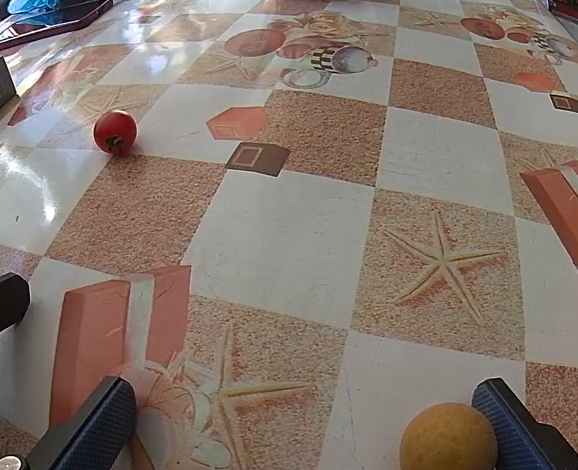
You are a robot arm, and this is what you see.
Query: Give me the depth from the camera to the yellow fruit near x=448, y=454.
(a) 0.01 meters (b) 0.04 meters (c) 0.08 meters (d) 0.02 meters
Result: (c)
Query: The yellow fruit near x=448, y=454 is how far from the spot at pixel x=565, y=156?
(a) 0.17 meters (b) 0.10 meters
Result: (a)
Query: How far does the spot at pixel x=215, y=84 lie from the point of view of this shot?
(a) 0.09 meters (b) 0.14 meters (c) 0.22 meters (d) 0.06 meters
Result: (c)
